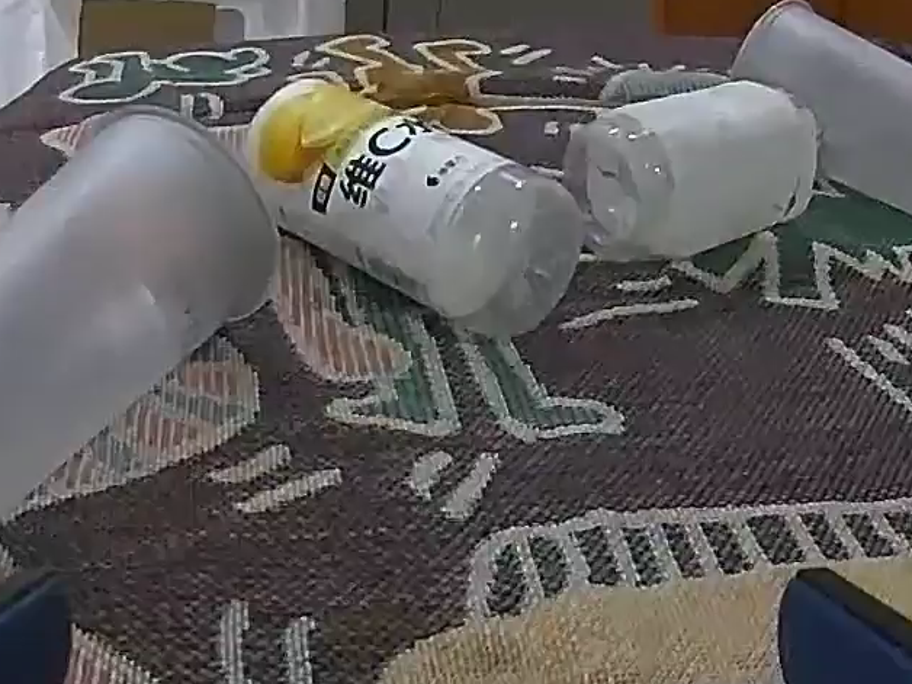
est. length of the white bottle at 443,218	13.5cm
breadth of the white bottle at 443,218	5.8cm
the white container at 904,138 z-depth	47.8cm
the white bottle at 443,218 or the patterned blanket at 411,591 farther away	the white bottle
